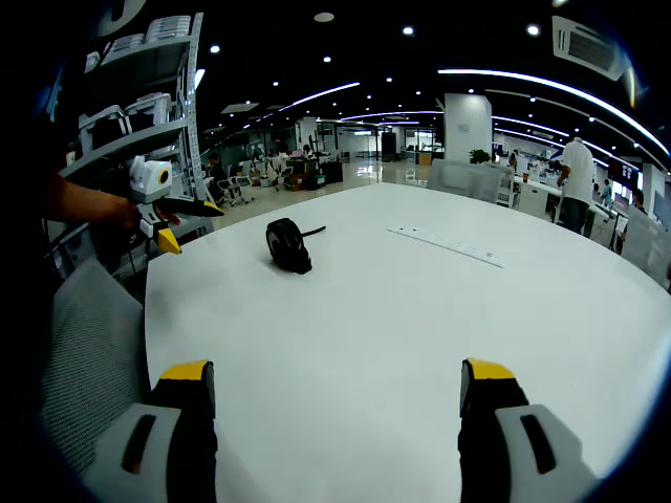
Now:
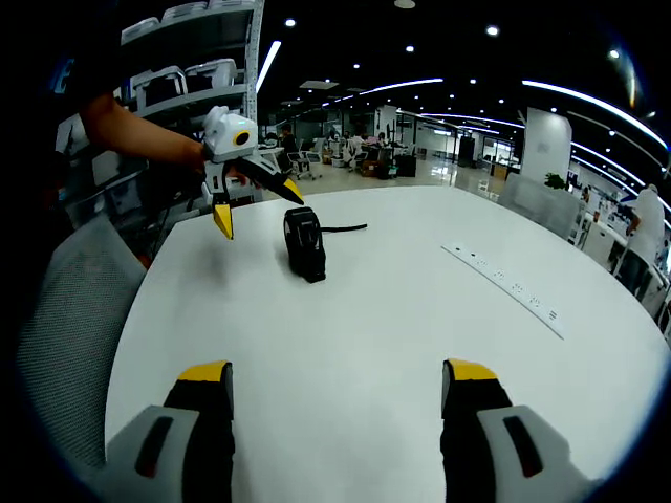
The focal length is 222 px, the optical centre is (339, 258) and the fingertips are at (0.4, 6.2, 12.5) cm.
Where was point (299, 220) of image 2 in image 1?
[284, 228]
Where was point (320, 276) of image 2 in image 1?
[308, 267]
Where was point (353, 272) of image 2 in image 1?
[330, 261]
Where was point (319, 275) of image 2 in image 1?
[308, 266]
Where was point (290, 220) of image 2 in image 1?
[276, 230]
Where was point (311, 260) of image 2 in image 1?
[298, 257]
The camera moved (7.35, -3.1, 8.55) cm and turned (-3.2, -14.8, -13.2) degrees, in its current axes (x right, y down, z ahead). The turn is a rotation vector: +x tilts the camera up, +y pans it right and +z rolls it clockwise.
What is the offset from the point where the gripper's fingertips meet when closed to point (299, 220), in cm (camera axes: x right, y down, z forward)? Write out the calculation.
Same point in image 1: (284, 228)
Lens distortion: small
Corrected for the turn = (284, 228) rotated by (3.2, 14.8, 13.2) degrees = (351, 211)
Disparity in x = 351 - 299 = 52 px
Pixels from centre = 351 - 339 = 12 px
Depth = (focal length * move right - pixels from centre * move ahead) / disparity = (222 * 7.35 - 12 * 8.55) / 52 = (1631.7 - 102.6) / 52 = 1529.1 / 52 = 29.4 cm
Right of the camera: about -5.4 cm
Down from the camera: about -5.2 cm
Offset = (right, down, depth) - fingertips = (-5.4, -5.2, 29.4) - (0.4, 6.2, 12.5) = (-5.8, -11.4, 16.9) cm
Between the fingers? no
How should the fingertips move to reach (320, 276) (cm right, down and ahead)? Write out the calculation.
Same point in image 1: (308, 267)
Lens distortion: small
Corrected for the turn = (308, 267) rotated by (3.2, 14.8, 13.2) degrees = (365, 254)
Disparity in x = 365 - 320 = 45 px
Pixels from centre = 365 - 339 = 26 px
Depth = (focal length * move right - pixels from centre * move ahead) / disparity = (222 * 7.35 - 26 * 8.55) / 45 = (1631.7 - 222.3) / 45 = 1409.4 / 45 = 31.3 cm
Right of the camera = (x - centre x) * depth / focal length = (320 - 339) * 31.3 / 222 = -2.7 cm
Down from the camera = (y - centre y) * depth / focal length = (276 - 258) * 31.3 / 222 = 2.5 cm
Offset = (right, down, depth) - fingertips = (-2.7, 2.5, 31.3) - (0.4, 6.2, 12.5) = (-3.1, -3.7, 18.8) cm
Between the fingers? no
